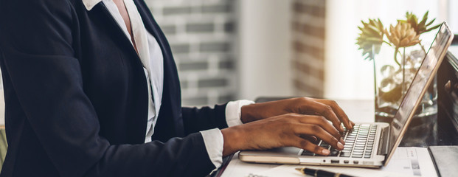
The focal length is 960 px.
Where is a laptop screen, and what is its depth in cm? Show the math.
Location: (418, 87)
Opposite edges: (386, 162), (448, 28)
Size in pixels = √((448 - 386)² + (162 - 28)²) = 148 px
Actual size ≈ 24.8 cm
Distance from the camera = focal length · actual size / size in pixels = 960 · 24.8 / 148 = 160.9 cm
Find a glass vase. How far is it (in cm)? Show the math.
Location: (399, 83)
Opposite edges: (386, 46), (422, 125)
Size in pixels = √((422 - 386)² + (125 - 46)²) = 87 px
Actual size ≈ 17.6 cm
Distance from the camera = focal length · actual size / size in pixels = 960 · 17.6 / 87 = 194.2 cm
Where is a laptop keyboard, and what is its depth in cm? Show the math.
Location: (352, 142)
Opposite edges: (302, 155), (375, 136)
Size in pixels = √((375 - 302)² + (155 - 136)²) = 75 px
Actual size ≈ 12.9 cm
Distance from the camera = focal length · actual size / size in pixels = 960 · 12.9 / 75 = 165.1 cm
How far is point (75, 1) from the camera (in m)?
1.602
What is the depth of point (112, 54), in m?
1.630
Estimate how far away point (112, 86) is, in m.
1.631
